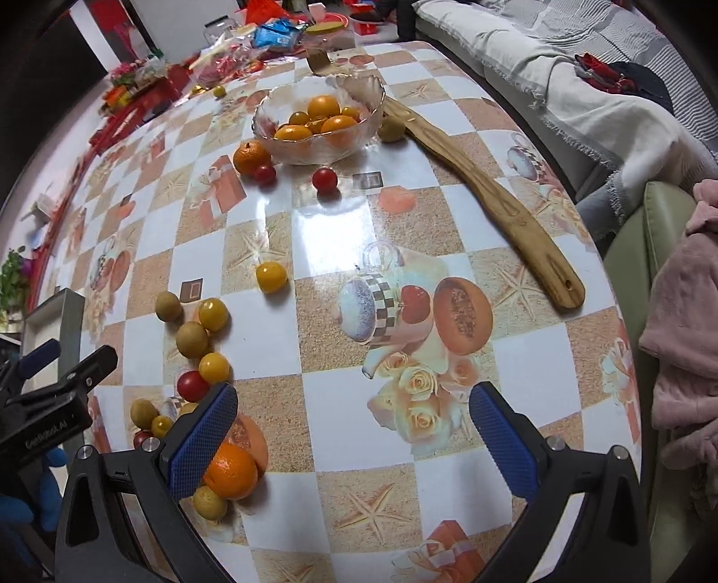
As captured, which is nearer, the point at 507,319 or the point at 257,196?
the point at 507,319

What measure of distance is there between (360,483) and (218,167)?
0.325 m

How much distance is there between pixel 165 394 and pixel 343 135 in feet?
0.829

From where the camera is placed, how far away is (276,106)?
224mm

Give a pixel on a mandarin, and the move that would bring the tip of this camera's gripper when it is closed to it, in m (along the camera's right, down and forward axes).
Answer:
[250, 157], offset (-0.095, -0.174, 0.087)

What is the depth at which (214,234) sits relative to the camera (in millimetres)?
222

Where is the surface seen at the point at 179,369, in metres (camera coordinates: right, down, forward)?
(-0.138, 0.051, 0.186)

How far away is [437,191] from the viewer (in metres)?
0.206

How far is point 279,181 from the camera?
231 mm

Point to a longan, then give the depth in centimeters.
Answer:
[210,502], 13.3 centimeters

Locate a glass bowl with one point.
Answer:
[278, 115]

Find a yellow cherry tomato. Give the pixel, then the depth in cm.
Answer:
[272,277], 18.2 cm

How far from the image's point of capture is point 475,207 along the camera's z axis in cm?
19.7

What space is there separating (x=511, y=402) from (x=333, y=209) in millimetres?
194

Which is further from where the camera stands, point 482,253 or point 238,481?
point 482,253

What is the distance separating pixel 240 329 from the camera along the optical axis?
19.0 cm

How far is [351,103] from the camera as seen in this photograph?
0.800 feet

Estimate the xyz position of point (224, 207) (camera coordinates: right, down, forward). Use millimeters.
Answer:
(-121, -93, 231)

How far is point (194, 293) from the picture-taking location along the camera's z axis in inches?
8.09

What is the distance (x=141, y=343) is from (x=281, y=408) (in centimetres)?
15.5

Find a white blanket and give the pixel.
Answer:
(584, 103)

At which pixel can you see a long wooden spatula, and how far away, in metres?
(516, 220), 0.175 metres
